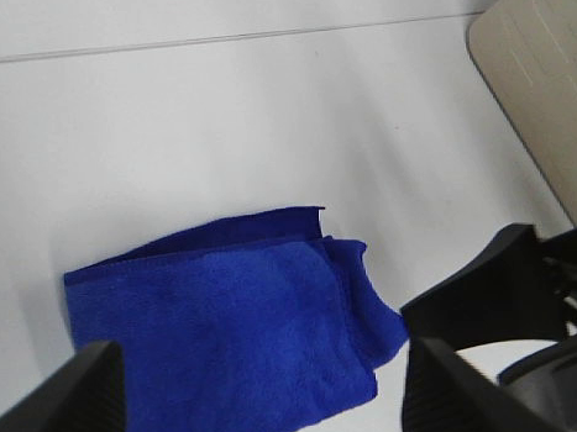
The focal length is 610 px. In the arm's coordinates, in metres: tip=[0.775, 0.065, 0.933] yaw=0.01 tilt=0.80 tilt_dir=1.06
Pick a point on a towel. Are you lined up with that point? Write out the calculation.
Towel: pixel (253, 327)
Spot straight below the gripper: (53, 404)
Offset right in the picture ≈ 0.083 m
Offset up in the picture ≈ 0.038 m
Picture right, in the arm's axes = (cos(yaw), sin(yaw)) = (cos(0.01), sin(0.01)) = (1.000, 0.010)
Picture up, in the arm's axes = (-sin(yaw), cos(yaw)) = (-0.010, 1.000)
Move = offset right × picture right + offset up × picture up = 0.083 × (1.000, 0.010) + 0.038 × (-0.010, 1.000) = (0.083, 0.039) m
New position = tip + move = (0.775, 0.065) + (0.083, 0.039) = (0.858, 0.104) m
Distance to move = √(0.083² + 0.039²) = 0.092 m
Lined up (within 0.02 m)? 0.092 ≥ 0.02, so no
